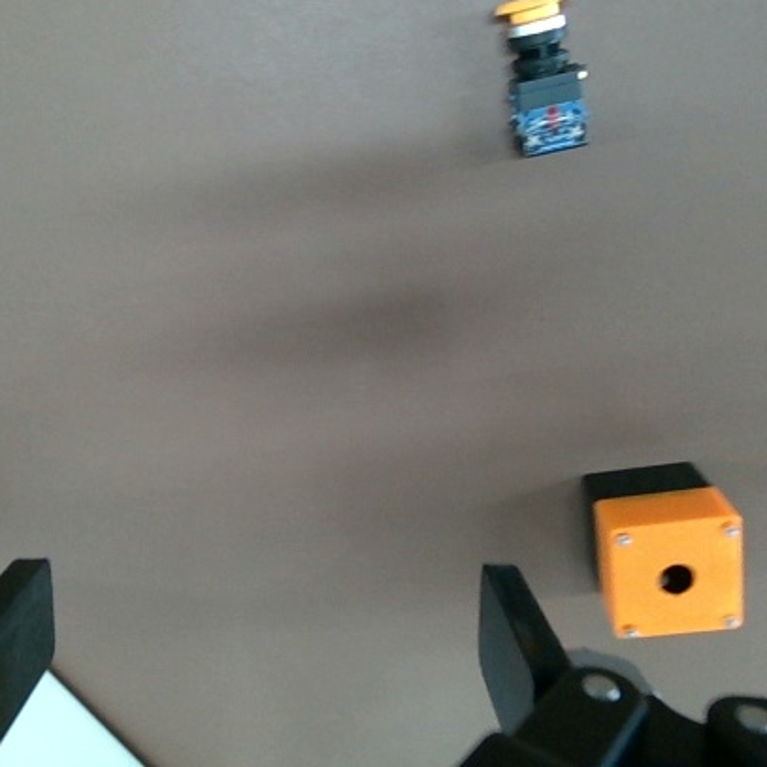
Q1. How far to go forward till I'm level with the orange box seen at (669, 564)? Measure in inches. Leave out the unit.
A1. 10

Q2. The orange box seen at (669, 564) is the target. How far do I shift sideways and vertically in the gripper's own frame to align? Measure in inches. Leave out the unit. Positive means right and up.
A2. 8, -4

